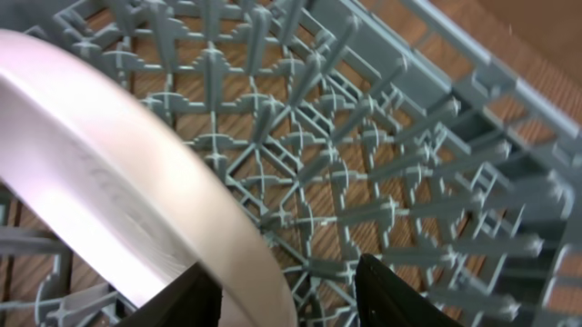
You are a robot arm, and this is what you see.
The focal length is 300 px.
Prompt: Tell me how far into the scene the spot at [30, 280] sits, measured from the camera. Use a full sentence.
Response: By my estimate, the spot at [30, 280] is 206 millimetres from the camera.

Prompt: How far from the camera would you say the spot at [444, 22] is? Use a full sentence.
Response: The z-distance from the camera to the spot at [444, 22] is 238 millimetres.

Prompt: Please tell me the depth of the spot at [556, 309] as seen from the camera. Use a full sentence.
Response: The distance from the camera to the spot at [556, 309] is 226 millimetres.

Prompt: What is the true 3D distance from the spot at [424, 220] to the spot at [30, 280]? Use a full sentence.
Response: The Euclidean distance from the spot at [424, 220] to the spot at [30, 280] measures 327 millimetres.

